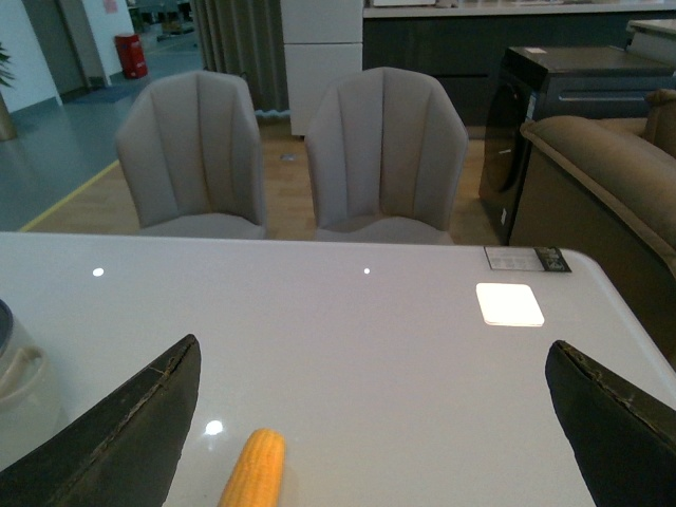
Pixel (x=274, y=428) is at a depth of 47.0 centimeters.
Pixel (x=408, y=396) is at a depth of 51.4 centimeters.
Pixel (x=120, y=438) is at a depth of 6.9 centimeters.
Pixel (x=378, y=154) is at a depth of 125.2 centimeters.
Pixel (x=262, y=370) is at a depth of 55.2 centimeters.
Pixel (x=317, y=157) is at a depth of 119.8 centimeters.
